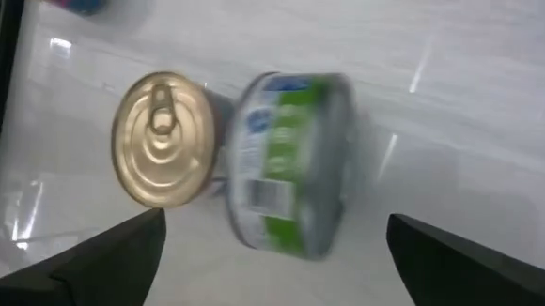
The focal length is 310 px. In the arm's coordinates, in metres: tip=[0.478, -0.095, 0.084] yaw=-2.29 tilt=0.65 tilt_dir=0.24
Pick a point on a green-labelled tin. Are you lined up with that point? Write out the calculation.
Green-labelled tin: pixel (289, 166)
Where the gripper would land if lowered vertically: (291, 219)
Gap right in the image ≈ 0.001 m
Gap up in the image ≈ 0.021 m
Image right, in the arm's axes = (cos(yaw), sin(yaw)) = (cos(-2.29), sin(-2.29)) = (-0.659, -0.752)
Image up, in the arm's axes = (-sin(yaw), cos(yaw)) = (0.752, -0.659)
Move = gap right × image right + gap up × image up = 0.001 × (-0.659, -0.752) + 0.021 × (0.752, -0.659) = (0.015, -0.015) m
Goal = tip + move = (0.478, -0.095) + (0.015, -0.015) = (0.493, -0.110) m
Length of the move = √(0.015² + (-0.015)²) = 0.021 m
Lined up (within 0.02 m)? 0.021 ≥ 0.02, so no
